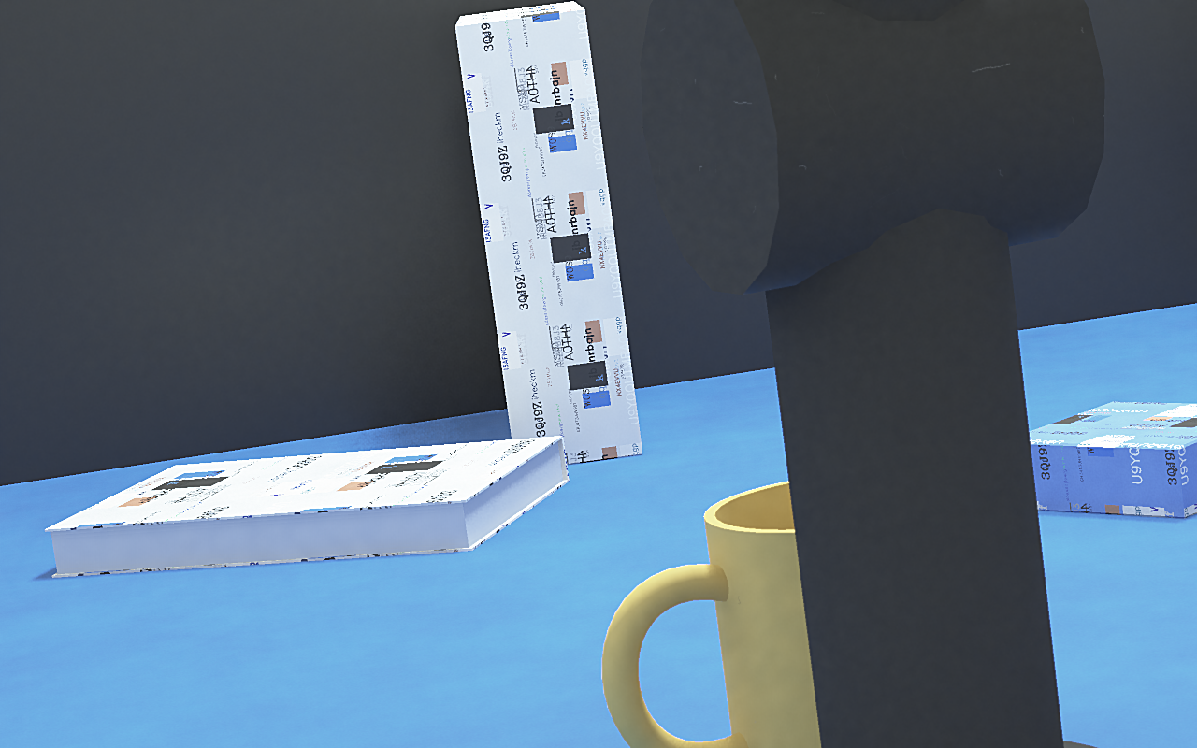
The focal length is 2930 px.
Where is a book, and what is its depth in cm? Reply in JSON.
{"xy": [312, 508], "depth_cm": 123.9}
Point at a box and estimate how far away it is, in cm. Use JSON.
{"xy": [1119, 461], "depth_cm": 111.6}
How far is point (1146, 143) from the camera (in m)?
1.607
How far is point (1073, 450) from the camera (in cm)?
113.0
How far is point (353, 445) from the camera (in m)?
1.519
